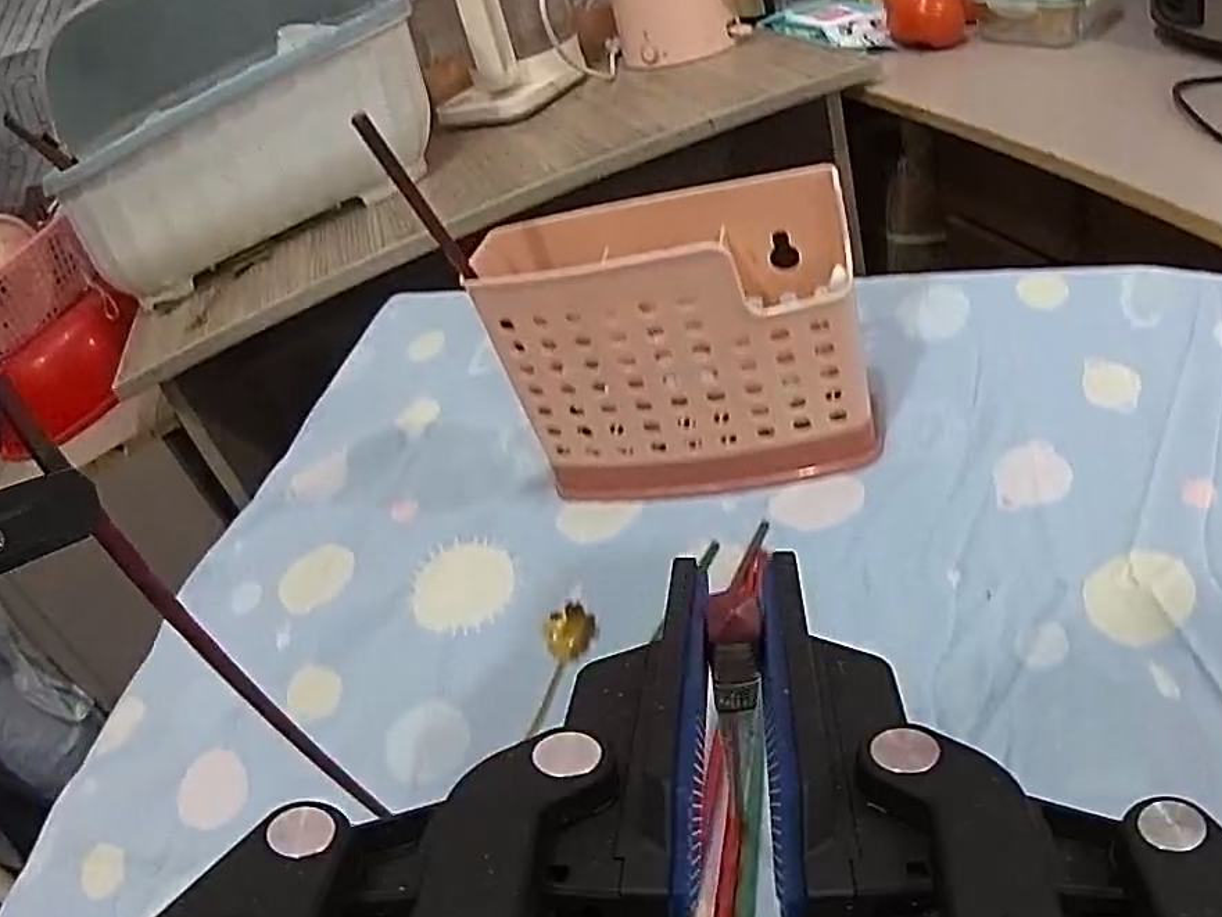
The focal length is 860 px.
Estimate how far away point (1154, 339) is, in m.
0.46
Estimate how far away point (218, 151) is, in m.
0.67
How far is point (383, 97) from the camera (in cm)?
73.7
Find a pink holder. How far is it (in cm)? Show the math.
Pixel: (680, 340)
Opposite edges: (509, 375), (854, 314)
Apparent size = √((854 − 509)² + (375 − 314)²) = 350 px
Actual size ≈ 17.9 cm
Depth = focal length × actual size ÷ apparent size = 860 × 17.9 ÷ 350 = 44.0 cm
